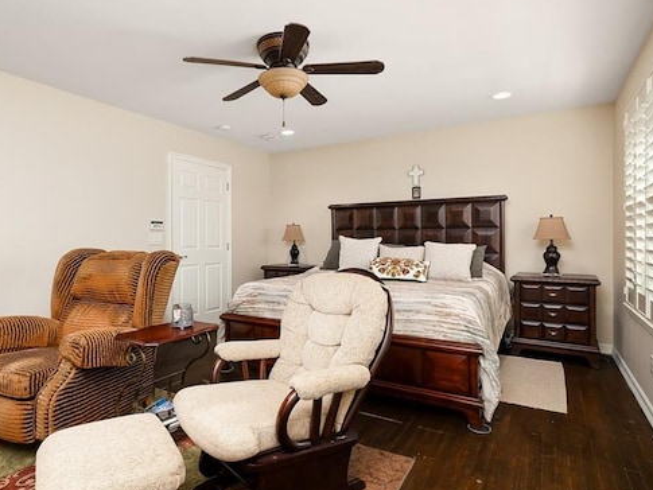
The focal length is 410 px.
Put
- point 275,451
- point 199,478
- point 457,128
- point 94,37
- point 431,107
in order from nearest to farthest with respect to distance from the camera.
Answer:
point 275,451 → point 199,478 → point 94,37 → point 431,107 → point 457,128

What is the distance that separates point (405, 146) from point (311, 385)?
13.9 ft

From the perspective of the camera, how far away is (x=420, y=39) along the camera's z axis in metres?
2.76

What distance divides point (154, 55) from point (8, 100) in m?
1.35

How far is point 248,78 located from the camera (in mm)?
3307

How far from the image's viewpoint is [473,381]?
2.60 metres

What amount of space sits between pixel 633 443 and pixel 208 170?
4632 mm

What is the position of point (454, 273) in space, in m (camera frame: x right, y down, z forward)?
(1.20, 0.28, 3.97)

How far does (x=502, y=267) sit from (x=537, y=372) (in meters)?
1.27

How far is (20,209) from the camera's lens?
317 centimetres

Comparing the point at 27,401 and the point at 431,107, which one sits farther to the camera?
the point at 431,107

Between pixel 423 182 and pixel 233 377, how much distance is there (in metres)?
3.21

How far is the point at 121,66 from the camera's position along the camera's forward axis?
118 inches

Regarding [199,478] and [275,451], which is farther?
[199,478]

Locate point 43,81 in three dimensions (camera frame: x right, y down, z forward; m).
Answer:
(-2.38, -1.38, 3.25)

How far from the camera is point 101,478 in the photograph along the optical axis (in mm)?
1232

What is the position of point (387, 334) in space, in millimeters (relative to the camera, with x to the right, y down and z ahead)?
(269, 406, 1865)

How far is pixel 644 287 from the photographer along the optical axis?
9.21ft

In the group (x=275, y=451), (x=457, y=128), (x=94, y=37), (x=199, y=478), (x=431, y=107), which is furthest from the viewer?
(x=457, y=128)

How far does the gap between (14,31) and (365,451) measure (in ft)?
11.1

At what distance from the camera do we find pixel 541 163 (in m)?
4.54

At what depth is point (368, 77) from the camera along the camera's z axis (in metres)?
3.37
